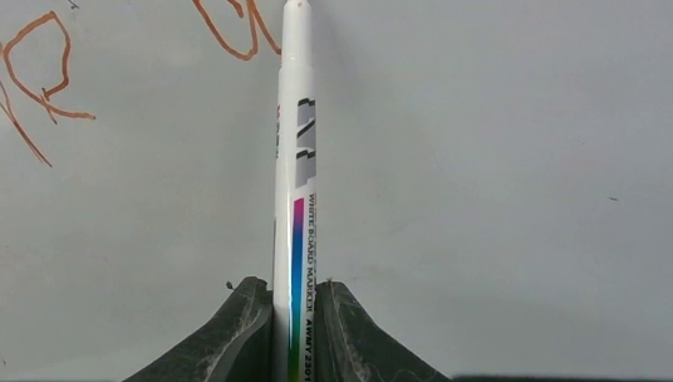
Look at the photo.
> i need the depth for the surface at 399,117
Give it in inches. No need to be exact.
That's 7 inches.
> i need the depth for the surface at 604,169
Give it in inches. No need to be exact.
That's 8 inches.
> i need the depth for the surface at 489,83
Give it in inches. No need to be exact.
That's 7 inches.
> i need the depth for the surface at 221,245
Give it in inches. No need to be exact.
That's 9 inches.
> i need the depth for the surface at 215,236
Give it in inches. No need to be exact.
That's 9 inches.
